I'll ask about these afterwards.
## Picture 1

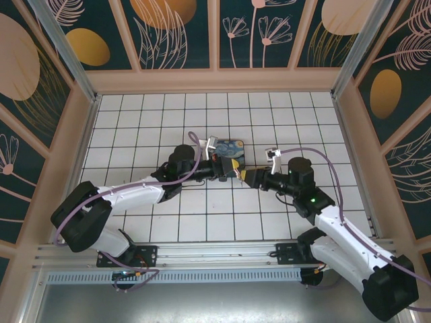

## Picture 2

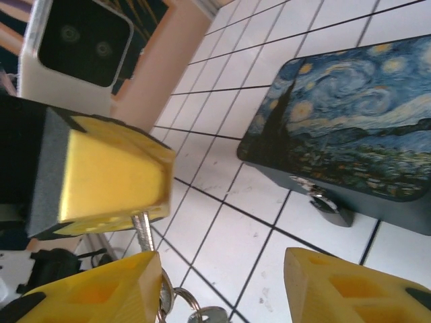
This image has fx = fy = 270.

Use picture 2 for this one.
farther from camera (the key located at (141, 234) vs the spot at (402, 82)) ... spot at (402, 82)
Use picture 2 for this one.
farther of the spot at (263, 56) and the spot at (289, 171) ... spot at (263, 56)
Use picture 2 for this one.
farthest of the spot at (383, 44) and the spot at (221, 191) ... spot at (221, 191)
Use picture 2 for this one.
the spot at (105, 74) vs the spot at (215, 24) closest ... spot at (105, 74)
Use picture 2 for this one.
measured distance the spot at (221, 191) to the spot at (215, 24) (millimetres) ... 553
